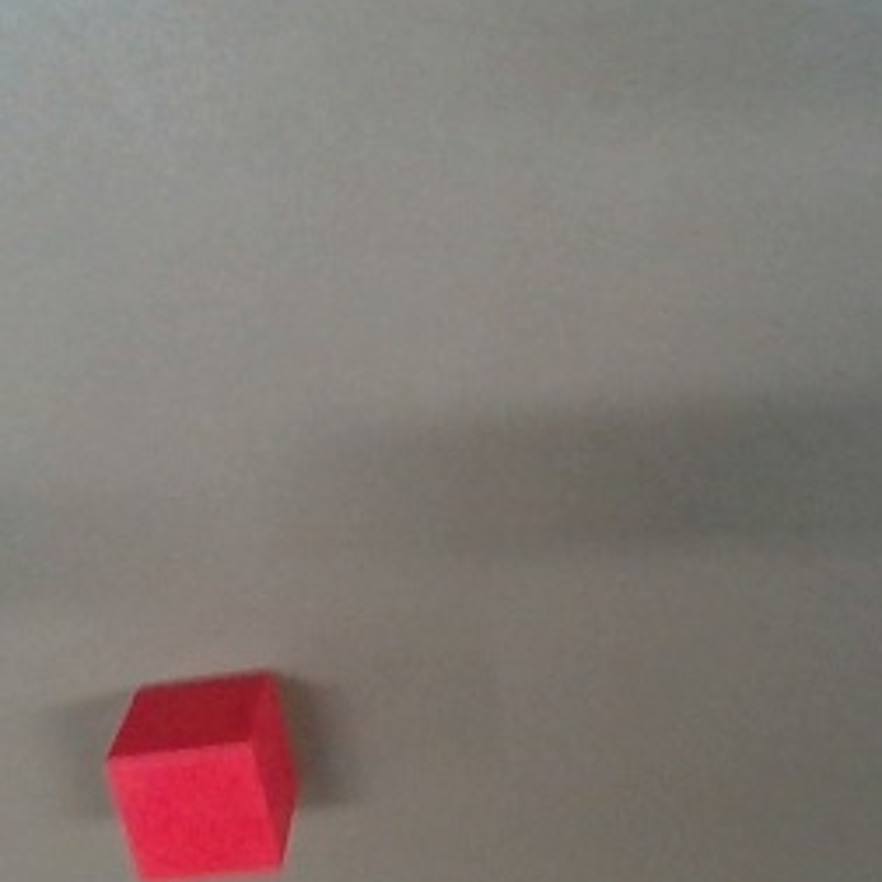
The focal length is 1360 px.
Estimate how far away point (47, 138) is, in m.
0.284
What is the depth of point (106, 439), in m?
0.307
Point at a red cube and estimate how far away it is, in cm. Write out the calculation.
Pixel: (201, 754)
Edges: (189, 684), (215, 875)
Apparent size = √((215 − 189)² + (875 − 684)²) = 193 px
Physical size ≈ 4.4 cm
Depth = focal length × physical size / apparent size = 1360 × 4.4 / 193 = 31.0 cm
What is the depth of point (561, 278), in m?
0.288
